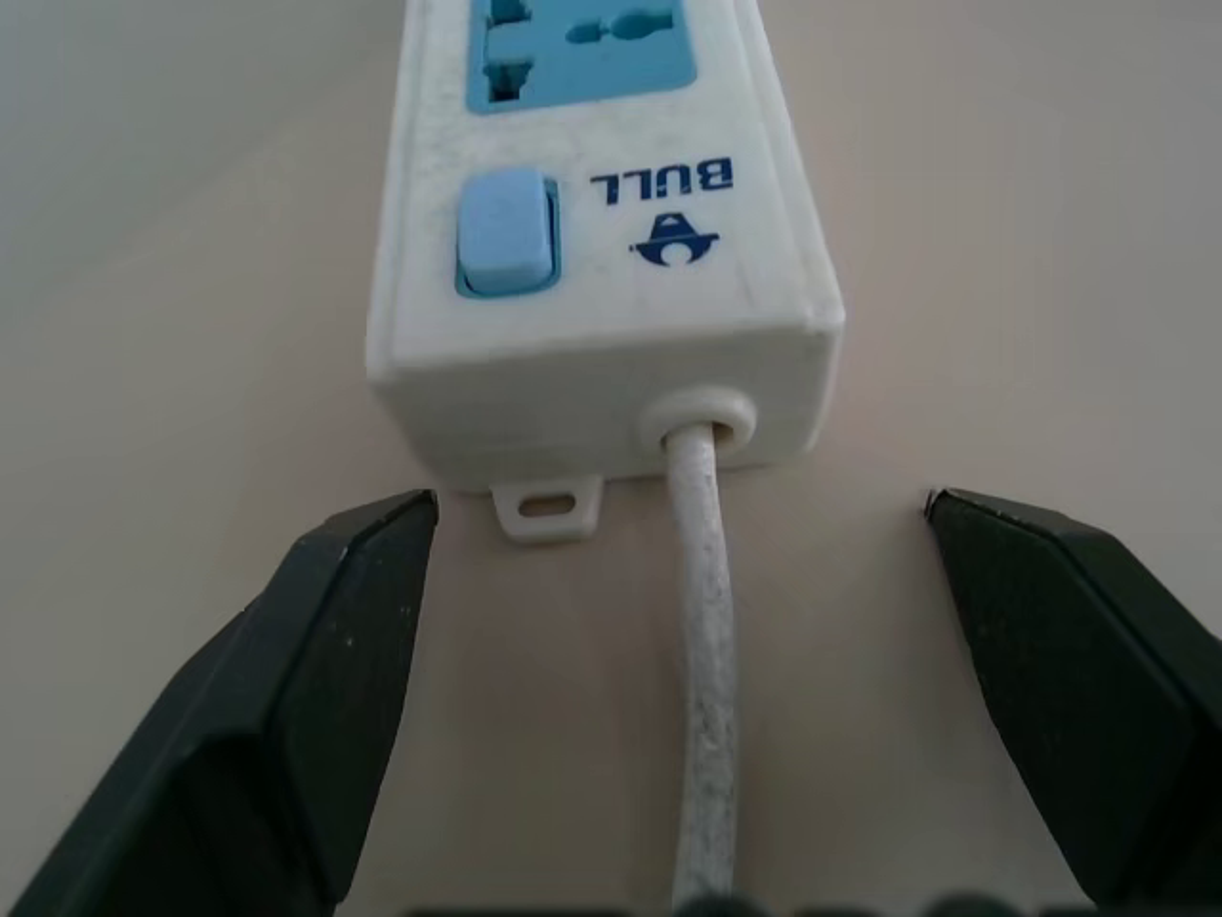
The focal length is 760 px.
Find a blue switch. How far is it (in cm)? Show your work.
Position in the image: (506, 211)
Edge pixels: (459, 233), (556, 233)
Apparent size = 556 - 459 = 97 px
Real size ~ 1.1 cm
Distance = focal length * real size / apparent size = 760 * 1.1 / 97 = 8.6 cm
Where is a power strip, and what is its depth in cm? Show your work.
Position in the image: (604, 277)
Edge pixels: (377, 271), (833, 271)
Apparent size = 833 - 377 = 456 px
Real size ~ 5.3 cm
Distance = focal length * real size / apparent size = 760 * 5.3 / 456 = 8.8 cm
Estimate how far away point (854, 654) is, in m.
0.094
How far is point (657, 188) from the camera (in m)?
0.088
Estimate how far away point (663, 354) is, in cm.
8.3
